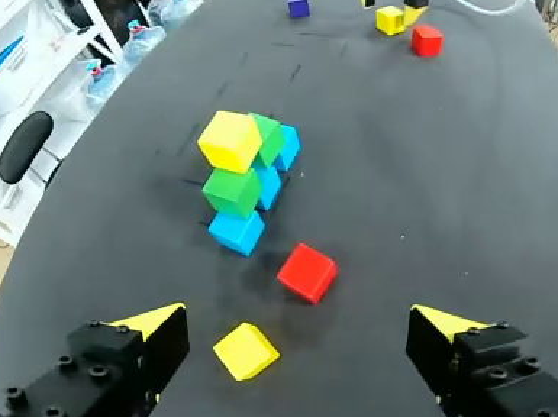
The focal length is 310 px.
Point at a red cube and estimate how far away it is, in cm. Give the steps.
Location: (309, 271)
Edge pixels: (289, 259), (328, 286)
Size in the image = √((328 - 289)² + (286 - 259)²) = 47 px
Actual size ≈ 3.3 cm
Distance from the camera = focal length × actual size / size in the image = 310 × 3.3 / 47 = 21.8 cm
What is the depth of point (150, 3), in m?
1.547
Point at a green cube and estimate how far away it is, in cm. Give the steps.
Location: (232, 194)
Edge pixels: (205, 193), (260, 193)
Size in the image = 260 - 205 = 55 px
Actual size ≈ 4.1 cm
Distance from the camera = focal length × actual size / size in the image = 310 × 4.1 / 55 = 23.1 cm
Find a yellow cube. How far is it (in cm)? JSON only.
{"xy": [229, 141], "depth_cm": 19.5}
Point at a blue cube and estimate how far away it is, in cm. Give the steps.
Location: (239, 233)
Edge pixels: (214, 216), (258, 238)
Size in the image = √((258 - 214)² + (238 - 216)²) = 49 px
Actual size ≈ 3.9 cm
Distance from the camera = focal length × actual size / size in the image = 310 × 3.9 / 49 = 24.7 cm
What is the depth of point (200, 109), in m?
0.348
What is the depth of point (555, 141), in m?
0.250
